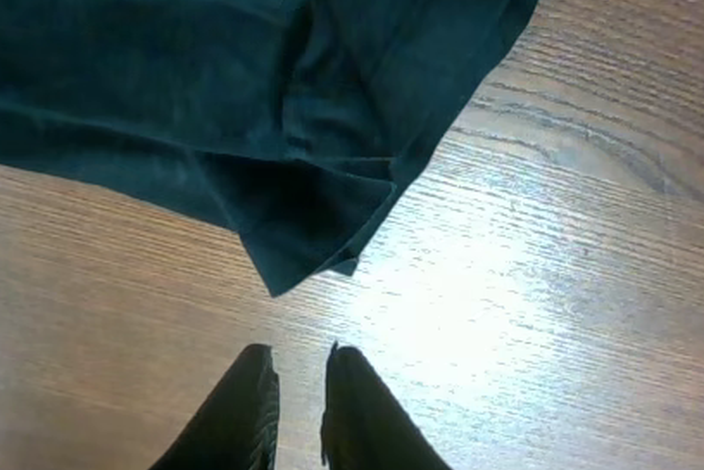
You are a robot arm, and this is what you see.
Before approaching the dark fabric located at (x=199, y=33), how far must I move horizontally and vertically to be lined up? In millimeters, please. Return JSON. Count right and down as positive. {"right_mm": -34, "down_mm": -35}
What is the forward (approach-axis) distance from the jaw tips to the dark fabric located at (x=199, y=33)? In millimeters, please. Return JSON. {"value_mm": 113}
